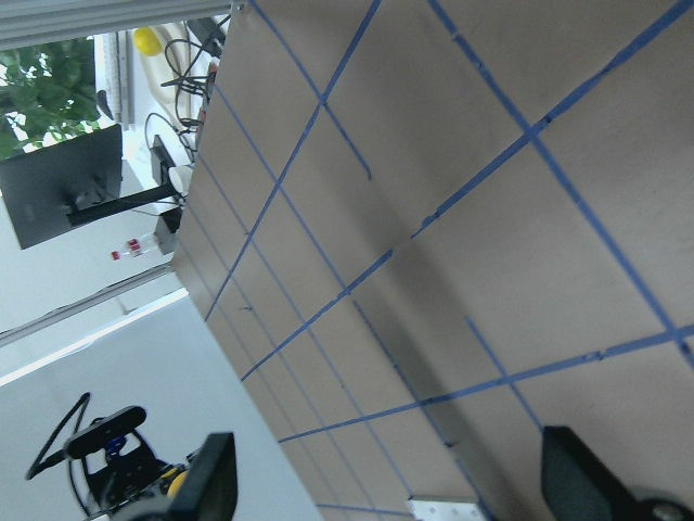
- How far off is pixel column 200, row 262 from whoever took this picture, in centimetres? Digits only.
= 151.6
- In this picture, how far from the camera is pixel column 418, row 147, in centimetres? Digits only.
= 64.0
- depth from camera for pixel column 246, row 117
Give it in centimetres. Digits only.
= 93.8
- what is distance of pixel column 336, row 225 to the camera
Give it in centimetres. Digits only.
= 85.8
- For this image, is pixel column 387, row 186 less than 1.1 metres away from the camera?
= Yes
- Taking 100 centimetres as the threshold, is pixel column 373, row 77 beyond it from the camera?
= No
